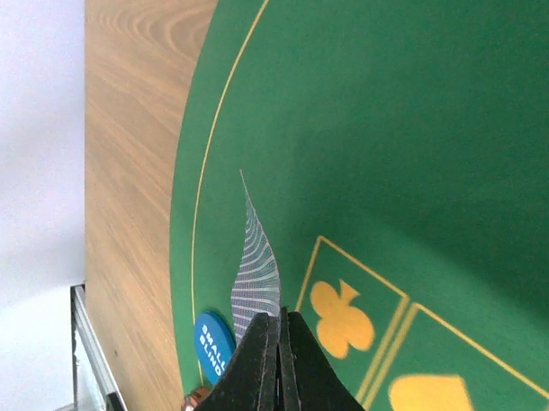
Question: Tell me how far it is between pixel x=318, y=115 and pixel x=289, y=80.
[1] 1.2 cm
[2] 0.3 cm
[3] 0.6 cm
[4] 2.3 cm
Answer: 4

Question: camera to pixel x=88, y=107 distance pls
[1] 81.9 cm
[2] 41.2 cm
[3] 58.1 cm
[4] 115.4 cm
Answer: 2

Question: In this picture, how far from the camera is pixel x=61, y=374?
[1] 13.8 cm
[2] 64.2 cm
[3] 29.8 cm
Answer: 2

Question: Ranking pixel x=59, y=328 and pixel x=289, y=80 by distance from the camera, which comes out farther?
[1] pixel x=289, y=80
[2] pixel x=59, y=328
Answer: 2

